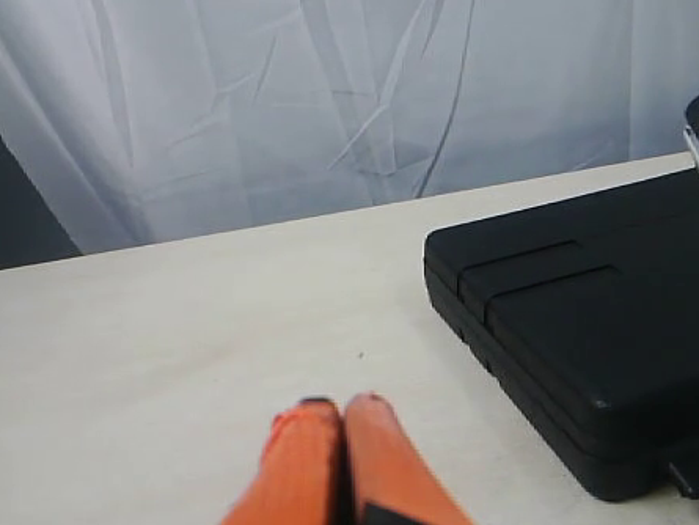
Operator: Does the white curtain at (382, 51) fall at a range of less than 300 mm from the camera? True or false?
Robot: False.
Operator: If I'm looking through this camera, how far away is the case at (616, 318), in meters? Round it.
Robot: 0.41
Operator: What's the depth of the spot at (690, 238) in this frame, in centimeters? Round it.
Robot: 48
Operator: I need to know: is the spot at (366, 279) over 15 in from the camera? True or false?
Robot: True.
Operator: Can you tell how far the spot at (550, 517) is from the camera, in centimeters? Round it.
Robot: 39
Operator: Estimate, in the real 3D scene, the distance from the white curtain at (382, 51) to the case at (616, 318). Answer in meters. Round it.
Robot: 0.40
